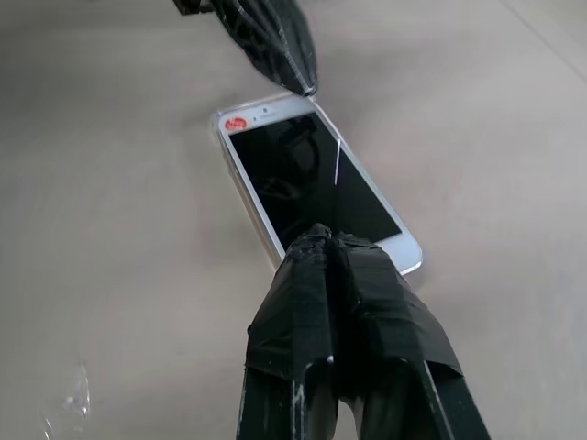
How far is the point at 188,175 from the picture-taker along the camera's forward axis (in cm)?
18.2

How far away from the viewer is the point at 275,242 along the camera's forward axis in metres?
0.158

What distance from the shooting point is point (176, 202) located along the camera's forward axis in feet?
0.572

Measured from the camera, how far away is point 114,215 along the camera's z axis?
6.68 inches

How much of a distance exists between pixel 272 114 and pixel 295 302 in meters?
0.152

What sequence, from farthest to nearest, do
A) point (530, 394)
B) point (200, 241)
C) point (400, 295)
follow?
point (200, 241), point (530, 394), point (400, 295)

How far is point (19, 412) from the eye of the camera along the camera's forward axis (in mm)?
128

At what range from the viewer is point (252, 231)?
0.166m

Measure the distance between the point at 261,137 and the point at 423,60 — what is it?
4.64 inches

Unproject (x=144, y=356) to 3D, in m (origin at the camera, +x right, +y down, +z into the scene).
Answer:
(-0.055, 0.052, 0.137)

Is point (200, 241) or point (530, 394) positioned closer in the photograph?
point (530, 394)

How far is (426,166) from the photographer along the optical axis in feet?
0.593

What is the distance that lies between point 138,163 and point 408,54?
17.5 centimetres

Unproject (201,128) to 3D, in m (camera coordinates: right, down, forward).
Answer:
(-0.047, -0.049, 0.197)

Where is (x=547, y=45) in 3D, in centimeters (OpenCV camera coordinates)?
(17.1, -11.6, 23.7)

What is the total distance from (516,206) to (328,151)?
0.093 m

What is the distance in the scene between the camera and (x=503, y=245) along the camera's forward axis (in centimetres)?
15.8

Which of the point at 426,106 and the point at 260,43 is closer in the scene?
the point at 260,43

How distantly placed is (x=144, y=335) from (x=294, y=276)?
97 millimetres

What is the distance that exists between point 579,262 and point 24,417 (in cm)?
22.7

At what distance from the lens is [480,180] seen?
6.97 inches

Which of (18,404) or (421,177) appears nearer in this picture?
(18,404)

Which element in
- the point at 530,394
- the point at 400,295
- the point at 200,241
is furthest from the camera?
the point at 200,241
